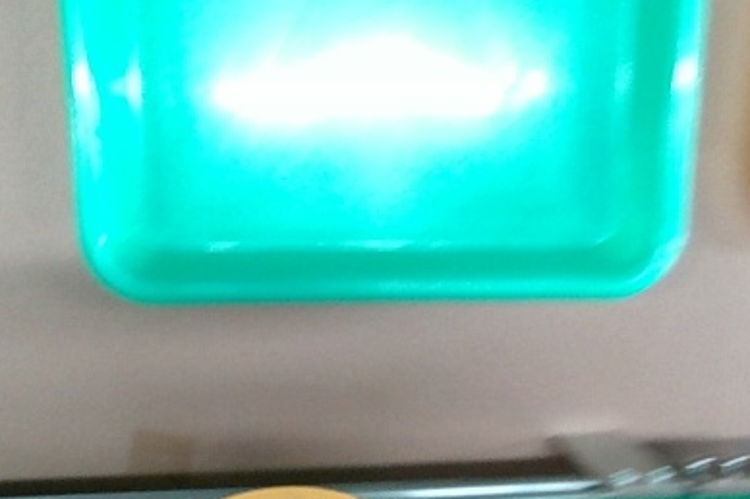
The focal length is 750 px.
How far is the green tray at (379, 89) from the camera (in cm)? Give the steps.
Real size ≈ 25.3 cm
Edges: (70, 99), (698, 99)
Size in pixels = 698 - 70 = 628 px
Distance from the camera = focal length · real size / size in pixels = 750 · 25.3 / 628 = 30.2 cm
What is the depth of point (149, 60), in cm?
31.0
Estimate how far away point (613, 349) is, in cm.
35.4
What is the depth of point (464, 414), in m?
0.36
